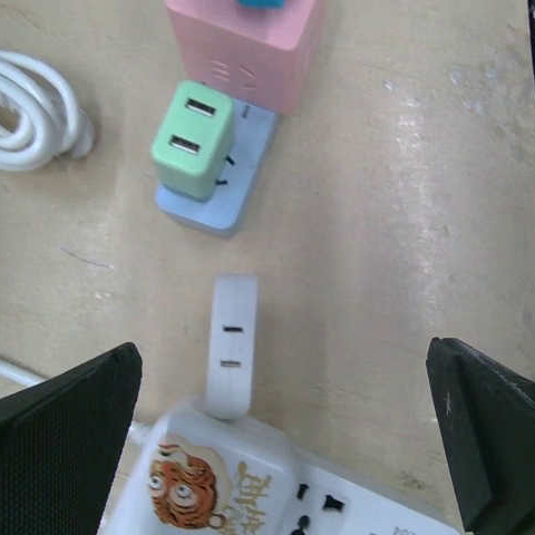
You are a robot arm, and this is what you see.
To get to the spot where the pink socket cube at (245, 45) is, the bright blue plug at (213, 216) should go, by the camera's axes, 2.2 centimeters right, 6.9 centimeters up and 4.0 centimeters back.
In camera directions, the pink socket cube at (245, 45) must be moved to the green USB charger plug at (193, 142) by 2.2 centimeters left, 4.2 centimeters down and 0.1 centimeters back.
